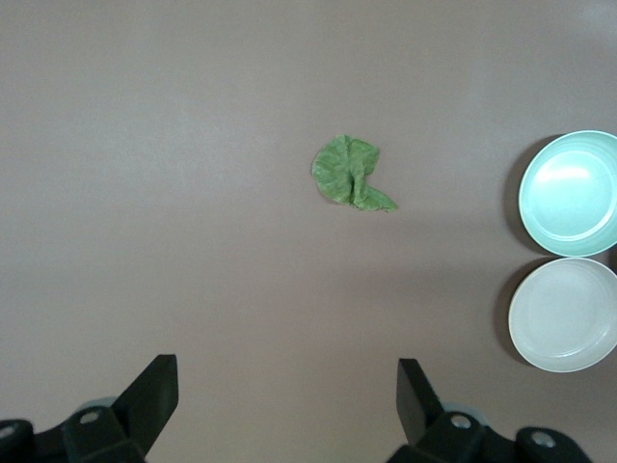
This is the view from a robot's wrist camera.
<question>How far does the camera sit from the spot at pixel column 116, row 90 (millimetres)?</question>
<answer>582 mm</answer>
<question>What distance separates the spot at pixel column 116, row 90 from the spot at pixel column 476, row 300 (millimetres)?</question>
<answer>679 mm</answer>
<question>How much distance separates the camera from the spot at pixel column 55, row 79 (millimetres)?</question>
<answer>579 mm</answer>
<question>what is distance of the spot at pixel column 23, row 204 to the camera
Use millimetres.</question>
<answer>604 mm</answer>
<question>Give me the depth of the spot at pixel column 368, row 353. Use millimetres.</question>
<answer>642 mm</answer>
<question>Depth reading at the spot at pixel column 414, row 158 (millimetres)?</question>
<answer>599 mm</answer>
